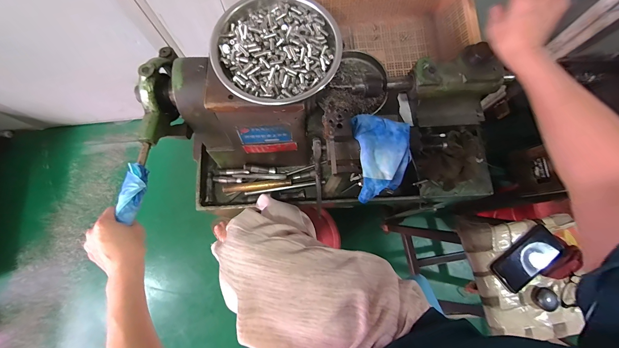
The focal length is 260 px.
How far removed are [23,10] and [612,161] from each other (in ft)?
4.839

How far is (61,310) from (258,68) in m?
1.668

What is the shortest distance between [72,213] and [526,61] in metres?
1.874

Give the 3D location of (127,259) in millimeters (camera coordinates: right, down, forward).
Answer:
(-252, 119, 365)

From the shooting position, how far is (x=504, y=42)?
0.384 m

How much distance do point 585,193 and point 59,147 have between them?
2.032 meters

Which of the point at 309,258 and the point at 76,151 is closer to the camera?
the point at 309,258

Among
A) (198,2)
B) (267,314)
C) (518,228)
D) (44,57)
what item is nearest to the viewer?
(267,314)

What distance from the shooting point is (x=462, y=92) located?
464 millimetres

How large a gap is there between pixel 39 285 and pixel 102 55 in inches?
46.63

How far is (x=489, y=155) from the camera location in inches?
42.60

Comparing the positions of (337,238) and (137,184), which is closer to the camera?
(137,184)

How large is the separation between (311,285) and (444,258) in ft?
3.047

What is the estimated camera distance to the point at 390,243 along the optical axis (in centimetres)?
125.9

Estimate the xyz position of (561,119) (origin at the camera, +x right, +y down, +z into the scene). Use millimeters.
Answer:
(308, -67, 323)

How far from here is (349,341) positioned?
377 millimetres

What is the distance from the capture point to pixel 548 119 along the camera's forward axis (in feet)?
1.091

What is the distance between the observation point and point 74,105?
1262 mm

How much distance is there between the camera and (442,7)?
2.204ft

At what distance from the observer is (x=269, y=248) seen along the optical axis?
39.0 centimetres

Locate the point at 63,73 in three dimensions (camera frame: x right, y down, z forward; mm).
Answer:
(-1004, -409, 1076)

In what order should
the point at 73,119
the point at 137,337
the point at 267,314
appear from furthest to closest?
the point at 73,119
the point at 267,314
the point at 137,337

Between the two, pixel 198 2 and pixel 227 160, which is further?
pixel 198 2
